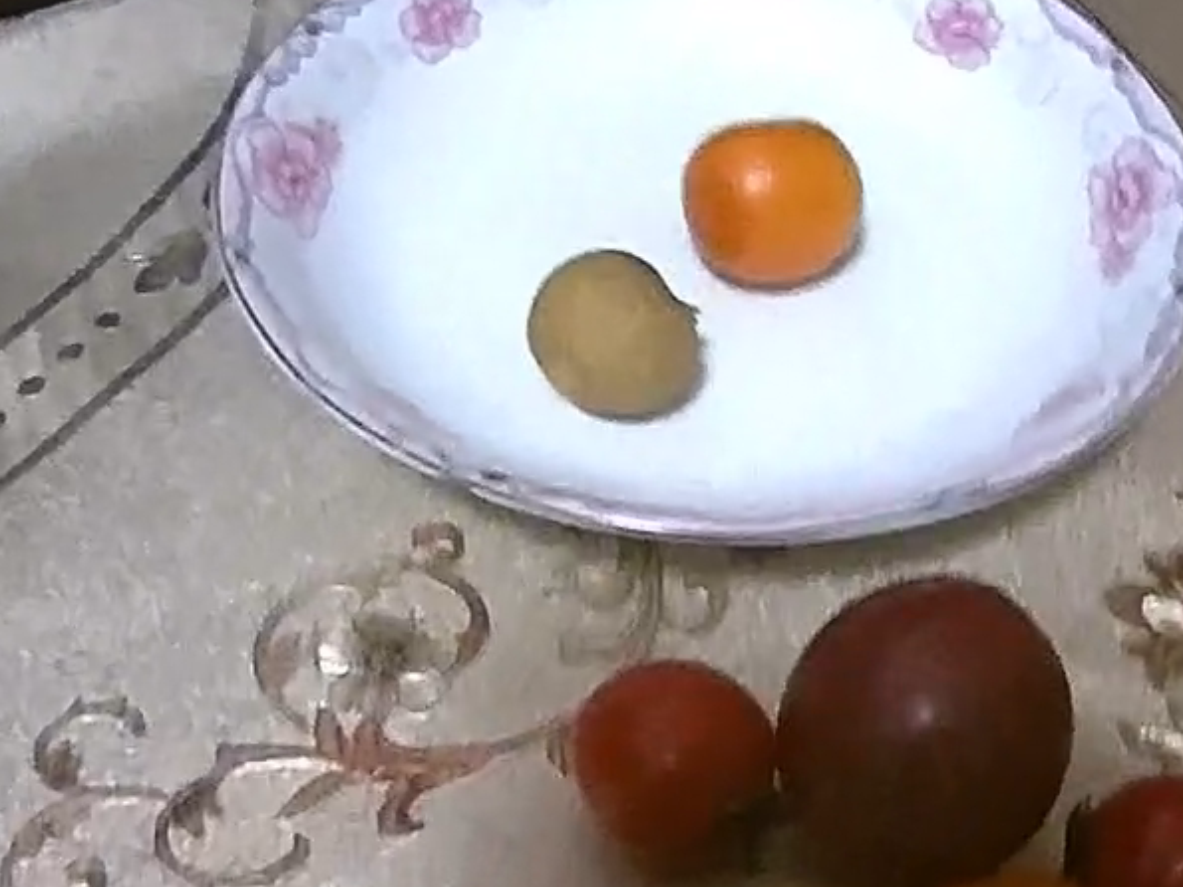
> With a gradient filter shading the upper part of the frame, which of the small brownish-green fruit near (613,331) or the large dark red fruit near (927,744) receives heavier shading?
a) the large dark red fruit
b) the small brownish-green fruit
b
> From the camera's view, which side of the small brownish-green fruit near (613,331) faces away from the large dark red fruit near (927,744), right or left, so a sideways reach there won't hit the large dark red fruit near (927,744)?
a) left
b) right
a
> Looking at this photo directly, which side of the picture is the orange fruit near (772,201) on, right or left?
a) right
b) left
a
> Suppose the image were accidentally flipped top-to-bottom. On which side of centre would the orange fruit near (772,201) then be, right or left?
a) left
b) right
b
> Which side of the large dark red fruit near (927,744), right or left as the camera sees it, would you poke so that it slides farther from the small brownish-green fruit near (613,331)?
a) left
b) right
a
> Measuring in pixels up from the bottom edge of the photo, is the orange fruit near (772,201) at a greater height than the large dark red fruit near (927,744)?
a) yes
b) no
a
